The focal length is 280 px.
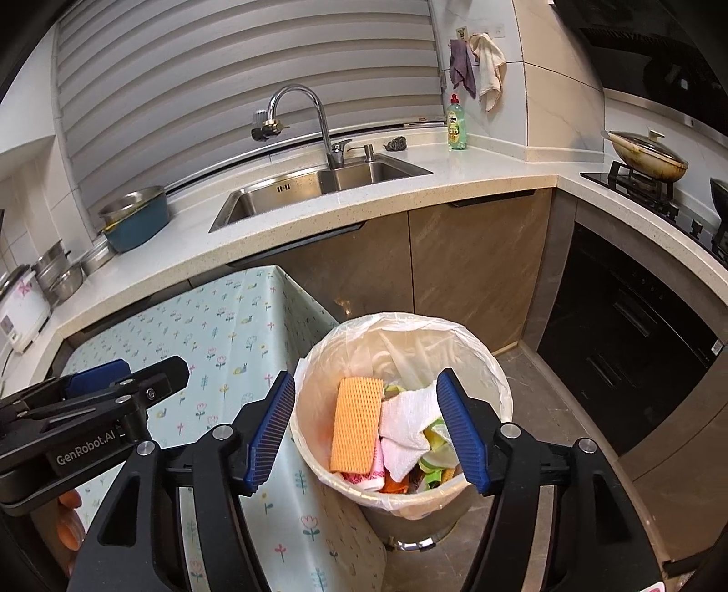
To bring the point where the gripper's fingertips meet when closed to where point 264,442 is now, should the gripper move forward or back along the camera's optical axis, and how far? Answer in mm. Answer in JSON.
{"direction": "back", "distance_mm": 53}

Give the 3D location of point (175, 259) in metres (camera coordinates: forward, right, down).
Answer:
(0.506, -0.412, -0.102)

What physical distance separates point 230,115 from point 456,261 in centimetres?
95.6

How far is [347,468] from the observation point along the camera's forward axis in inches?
12.13

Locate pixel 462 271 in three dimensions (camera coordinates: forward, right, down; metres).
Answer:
(0.754, 0.271, -0.097)

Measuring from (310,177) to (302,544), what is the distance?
1.01 metres

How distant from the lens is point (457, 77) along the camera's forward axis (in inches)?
29.89

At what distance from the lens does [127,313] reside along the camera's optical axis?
0.50m

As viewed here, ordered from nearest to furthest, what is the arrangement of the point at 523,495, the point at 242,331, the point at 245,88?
the point at 523,495 < the point at 242,331 < the point at 245,88

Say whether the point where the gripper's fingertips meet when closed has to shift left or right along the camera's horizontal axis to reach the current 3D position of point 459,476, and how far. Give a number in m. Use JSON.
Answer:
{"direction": "right", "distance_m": 0.085}

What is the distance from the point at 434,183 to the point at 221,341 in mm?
535

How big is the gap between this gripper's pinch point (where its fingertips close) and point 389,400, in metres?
0.27

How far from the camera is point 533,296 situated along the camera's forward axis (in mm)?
946

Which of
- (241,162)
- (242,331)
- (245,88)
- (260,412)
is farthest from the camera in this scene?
(241,162)

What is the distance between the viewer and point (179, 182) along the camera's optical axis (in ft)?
2.83

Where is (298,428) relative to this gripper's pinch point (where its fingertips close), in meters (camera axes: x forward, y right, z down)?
(0.137, -0.070, 0.088)

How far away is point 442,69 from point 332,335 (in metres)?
1.23

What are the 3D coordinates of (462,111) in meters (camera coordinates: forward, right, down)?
(0.811, 0.356, -0.713)

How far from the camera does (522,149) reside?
71.7cm

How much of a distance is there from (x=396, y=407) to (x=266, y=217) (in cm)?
46.2

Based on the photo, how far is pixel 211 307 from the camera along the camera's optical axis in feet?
1.50

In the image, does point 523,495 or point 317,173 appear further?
point 317,173

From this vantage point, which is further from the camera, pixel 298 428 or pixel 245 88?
pixel 245 88

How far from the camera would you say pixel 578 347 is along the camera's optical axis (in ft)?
2.53

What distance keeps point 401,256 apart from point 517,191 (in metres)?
0.37

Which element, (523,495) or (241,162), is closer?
(523,495)

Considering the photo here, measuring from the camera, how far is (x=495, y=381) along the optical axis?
29.8 cm
